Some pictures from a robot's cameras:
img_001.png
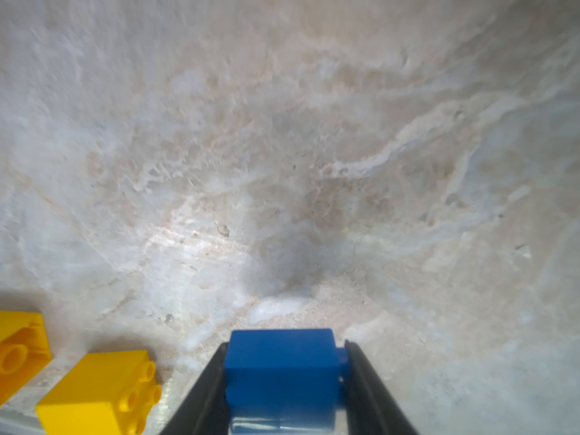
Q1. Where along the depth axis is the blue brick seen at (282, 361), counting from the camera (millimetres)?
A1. The camera is separated from the blue brick seen at (282, 361) by 81 mm.

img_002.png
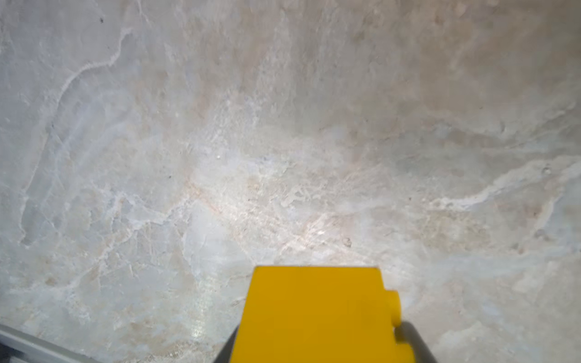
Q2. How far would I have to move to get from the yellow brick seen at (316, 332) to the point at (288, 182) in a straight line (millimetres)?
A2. A string stretched from the yellow brick seen at (316, 332) to the point at (288, 182) would measure 121 mm.

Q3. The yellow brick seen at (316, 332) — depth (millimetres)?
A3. The depth of the yellow brick seen at (316, 332) is 78 mm.

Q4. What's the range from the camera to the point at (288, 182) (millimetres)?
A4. Relative to the camera, the point at (288, 182) sits at a depth of 194 mm.

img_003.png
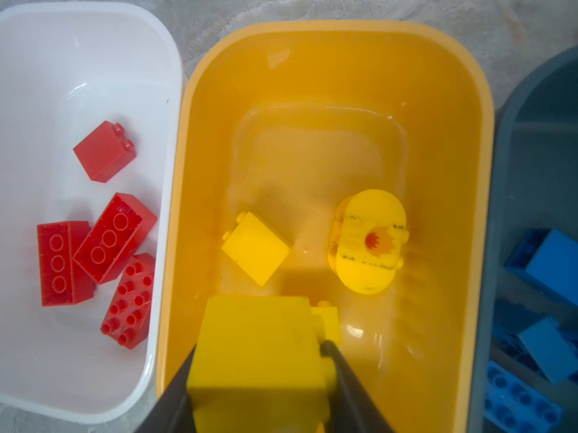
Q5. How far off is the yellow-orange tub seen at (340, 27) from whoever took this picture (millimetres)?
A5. The distance from the camera to the yellow-orange tub seen at (340, 27) is 133 mm.

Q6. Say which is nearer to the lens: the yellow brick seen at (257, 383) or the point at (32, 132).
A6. For the yellow brick seen at (257, 383) versus the point at (32, 132), closer to the camera is the yellow brick seen at (257, 383).

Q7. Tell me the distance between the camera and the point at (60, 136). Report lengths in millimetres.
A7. Seen from the camera, the point at (60, 136) lies at a depth of 202 mm.

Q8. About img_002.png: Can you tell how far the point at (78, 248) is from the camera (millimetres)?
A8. The point at (78, 248) appears at a camera distance of 240 mm.

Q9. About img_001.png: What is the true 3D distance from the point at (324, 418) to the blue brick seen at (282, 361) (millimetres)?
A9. The 3D distance between the point at (324, 418) and the blue brick seen at (282, 361) comes to 25 mm.

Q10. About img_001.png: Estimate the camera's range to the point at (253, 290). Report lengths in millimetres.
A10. From where the picture was taken, the point at (253, 290) is about 133 mm away.

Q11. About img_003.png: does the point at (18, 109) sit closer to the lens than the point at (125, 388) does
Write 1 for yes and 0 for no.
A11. 0

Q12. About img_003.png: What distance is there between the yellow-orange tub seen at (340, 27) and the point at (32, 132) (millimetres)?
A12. Between the yellow-orange tub seen at (340, 27) and the point at (32, 132), the distance is 252 mm.

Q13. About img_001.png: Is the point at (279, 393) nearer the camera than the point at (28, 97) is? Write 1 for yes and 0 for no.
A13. 1

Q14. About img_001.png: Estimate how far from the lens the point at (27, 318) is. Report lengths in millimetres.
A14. The distance between the lens and the point at (27, 318) is 135 mm.

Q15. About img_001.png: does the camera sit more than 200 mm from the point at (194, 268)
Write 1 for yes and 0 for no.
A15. 0

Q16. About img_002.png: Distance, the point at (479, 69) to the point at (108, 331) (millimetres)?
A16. The estimated distance from the point at (108, 331) to the point at (479, 69) is 303 mm.

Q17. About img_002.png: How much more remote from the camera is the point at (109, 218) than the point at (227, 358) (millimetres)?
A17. With the point at (227, 358) set to zero depth, the point at (109, 218) sits at 148 mm.

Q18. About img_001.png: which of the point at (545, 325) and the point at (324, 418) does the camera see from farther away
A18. As for the point at (545, 325) and the point at (324, 418), the farther away is the point at (545, 325).

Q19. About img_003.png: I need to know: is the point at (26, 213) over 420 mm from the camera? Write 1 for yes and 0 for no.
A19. 0

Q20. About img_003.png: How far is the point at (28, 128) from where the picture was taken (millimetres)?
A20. The image puts the point at (28, 128) at a depth of 182 mm.

